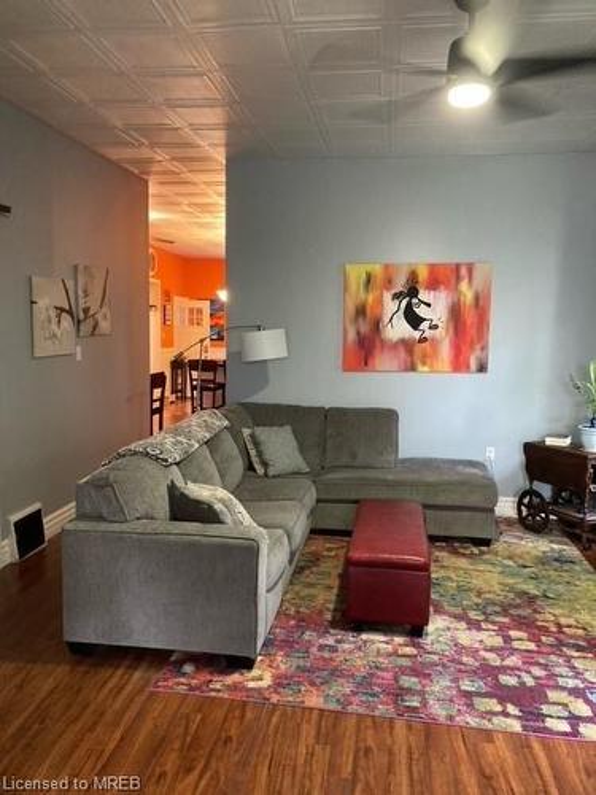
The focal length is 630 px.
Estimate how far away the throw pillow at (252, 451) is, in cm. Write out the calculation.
Edge pixels: (245, 427), (261, 475)
Physical size ≈ 35.4 cm
Apparent size = √((261 − 245)² + (475 − 427)²) = 51 px
Distance from the camera = focal length × physical size ÷ apparent size = 630 × 35.4 ÷ 51 = 437.3 cm
